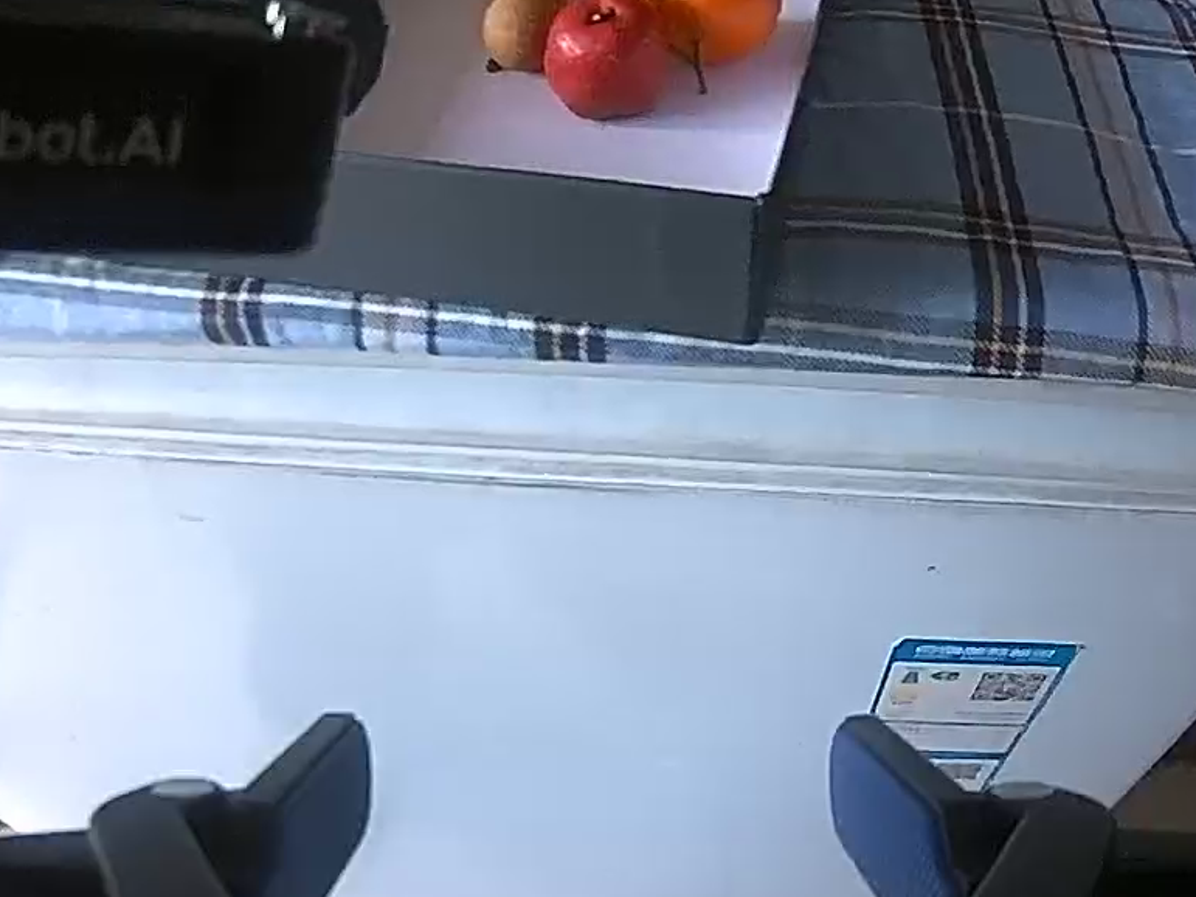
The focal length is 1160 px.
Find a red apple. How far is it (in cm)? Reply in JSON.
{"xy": [607, 47], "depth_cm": 28.0}
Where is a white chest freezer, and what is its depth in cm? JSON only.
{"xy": [425, 623], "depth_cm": 39.7}
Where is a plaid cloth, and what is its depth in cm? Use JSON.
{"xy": [1123, 123], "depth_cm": 29.8}
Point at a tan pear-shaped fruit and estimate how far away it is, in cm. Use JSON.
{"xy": [526, 5], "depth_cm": 30.5}
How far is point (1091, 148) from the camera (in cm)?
29.1
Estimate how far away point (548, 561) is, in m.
0.352
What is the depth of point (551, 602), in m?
0.373
